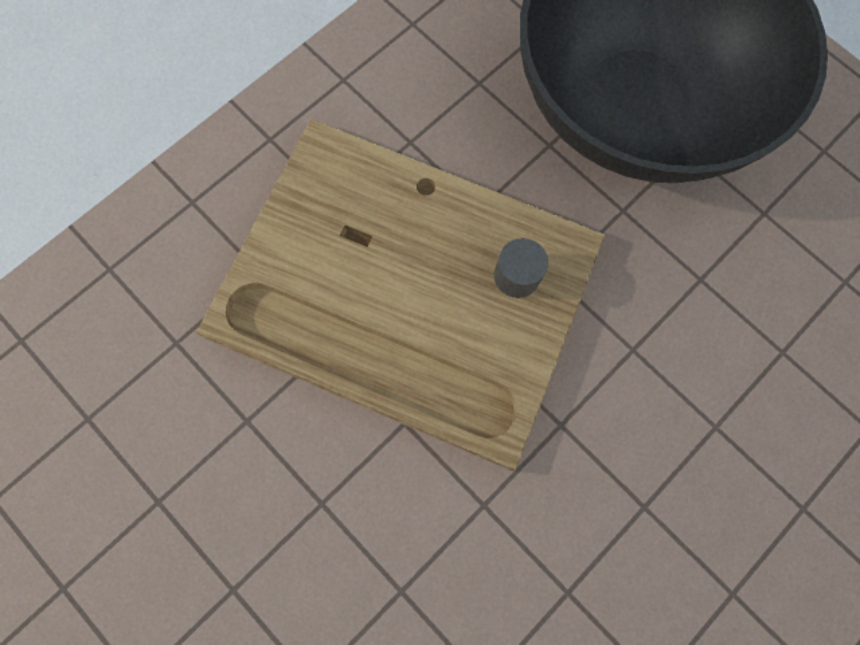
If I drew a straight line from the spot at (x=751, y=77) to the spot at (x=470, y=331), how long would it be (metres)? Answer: 0.175
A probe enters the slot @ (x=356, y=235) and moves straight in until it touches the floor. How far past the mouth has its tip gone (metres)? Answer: 0.008
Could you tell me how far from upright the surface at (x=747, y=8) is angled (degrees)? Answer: 30
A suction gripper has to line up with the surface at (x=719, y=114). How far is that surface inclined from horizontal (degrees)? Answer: 38
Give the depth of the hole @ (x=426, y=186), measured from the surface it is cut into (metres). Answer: 0.007
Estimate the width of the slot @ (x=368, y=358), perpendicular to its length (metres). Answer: 0.023
